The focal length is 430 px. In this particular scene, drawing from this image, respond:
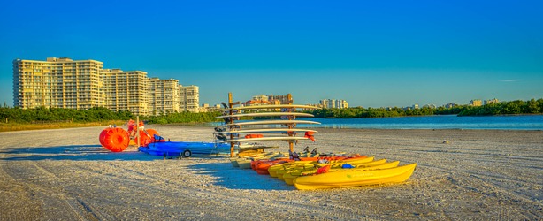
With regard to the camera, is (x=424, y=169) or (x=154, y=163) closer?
(x=424, y=169)

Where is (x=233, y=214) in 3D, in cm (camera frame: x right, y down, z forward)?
(-61, 168, 702)

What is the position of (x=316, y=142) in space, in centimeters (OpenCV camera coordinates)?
(250, 181, 2434)

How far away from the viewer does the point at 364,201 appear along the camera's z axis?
25.9ft

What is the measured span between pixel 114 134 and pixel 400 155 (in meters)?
11.7

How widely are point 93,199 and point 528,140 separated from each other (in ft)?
70.3

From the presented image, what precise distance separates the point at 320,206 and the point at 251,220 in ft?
4.78

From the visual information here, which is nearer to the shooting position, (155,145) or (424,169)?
(424,169)

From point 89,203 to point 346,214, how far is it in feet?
15.6

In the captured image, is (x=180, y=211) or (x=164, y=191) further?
(x=164, y=191)

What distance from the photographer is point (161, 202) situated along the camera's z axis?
8118mm

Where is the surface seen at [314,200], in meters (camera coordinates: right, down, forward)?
(0.79, 1.66, 8.03)

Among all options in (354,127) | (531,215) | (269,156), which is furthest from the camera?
(354,127)

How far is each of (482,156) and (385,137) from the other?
14323 mm

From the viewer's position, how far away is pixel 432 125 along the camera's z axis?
183 ft

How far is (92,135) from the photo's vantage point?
118 feet

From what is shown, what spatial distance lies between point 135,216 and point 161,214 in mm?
405

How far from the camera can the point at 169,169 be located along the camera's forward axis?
13.0 metres

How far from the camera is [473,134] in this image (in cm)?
2887

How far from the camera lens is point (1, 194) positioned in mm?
9400

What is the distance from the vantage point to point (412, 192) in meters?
8.63

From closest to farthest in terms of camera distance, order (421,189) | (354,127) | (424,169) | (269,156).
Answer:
(421,189)
(424,169)
(269,156)
(354,127)

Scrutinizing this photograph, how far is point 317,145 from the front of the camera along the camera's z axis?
22228 millimetres
